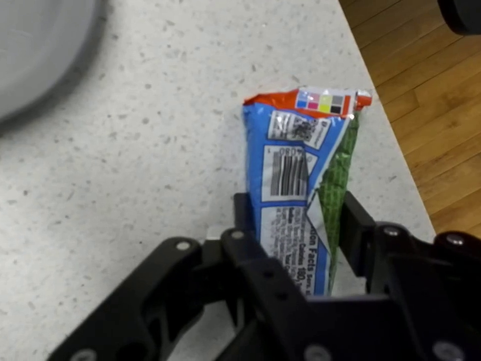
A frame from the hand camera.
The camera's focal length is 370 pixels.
[request] Could you tell me the width of the barcode at [289, 184]?
[reply] About 1.4 cm.
[request] Quick one: depth of the barcode at [289, 184]?
[reply] About 14.3 cm.
